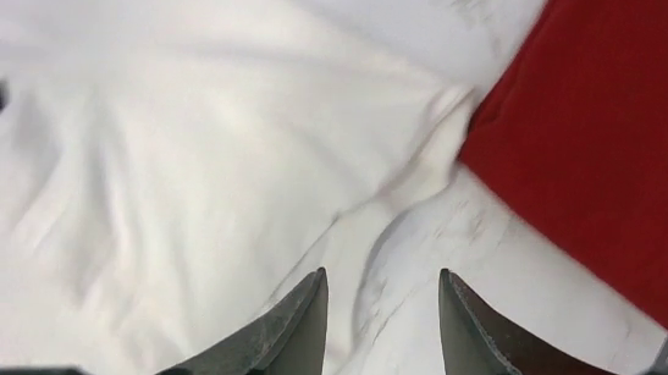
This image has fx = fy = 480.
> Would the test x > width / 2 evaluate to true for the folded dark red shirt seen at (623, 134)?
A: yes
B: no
A
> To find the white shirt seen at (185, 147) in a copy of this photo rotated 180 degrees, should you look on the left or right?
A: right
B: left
A
